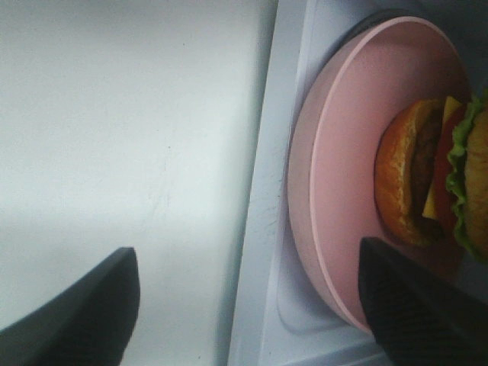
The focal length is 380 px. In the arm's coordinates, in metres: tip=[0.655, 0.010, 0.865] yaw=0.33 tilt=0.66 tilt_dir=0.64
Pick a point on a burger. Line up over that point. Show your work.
Burger: pixel (435, 180)
Going straight down, the gripper lands at: (116, 196)
Error right in the picture ~ 0.166 m
Error up in the picture ~ 0.006 m
Picture right, in the arm's axes = (cos(yaw), sin(yaw)) = (cos(0.33), sin(0.33)) = (0.946, 0.324)
Picture up, in the arm's axes = (-sin(yaw), cos(yaw)) = (-0.324, 0.946)
Move = error right * picture right + error up * picture up = 0.166 * (0.946, 0.324) + 0.006 * (-0.324, 0.946) = (0.155, 0.059) m
Goal = tip + move = (0.655, 0.010) + (0.155, 0.059) = (0.810, 0.069) m
Length of the move = sqrt(0.155**2 + 0.059**2) = 0.166 m
Lined up to begin with (within 0.02 m)? 0.166 >= 0.02, so no
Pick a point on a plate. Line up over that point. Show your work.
Plate: pixel (342, 191)
Going straight down, the gripper lands at: (116, 196)
Error right in the picture ~ 0.138 m
Error up in the picture ~ -0.007 m
Picture right, in the arm's axes = (cos(yaw), sin(yaw)) = (cos(0.33), sin(0.33)) = (0.946, 0.324)
Picture up, in the arm's axes = (-sin(yaw), cos(yaw)) = (-0.324, 0.946)
Move = error right * picture right + error up * picture up = 0.138 * (0.946, 0.324) + (-0.007) * (-0.324, 0.946) = (0.133, 0.038) m
Goal = tip + move = (0.655, 0.010) + (0.133, 0.038) = (0.788, 0.048) m
Length of the move = sqrt(0.133**2 + 0.038**2) = 0.138 m
Lined up to begin with (within 0.02 m)? 0.138 >= 0.02, so no
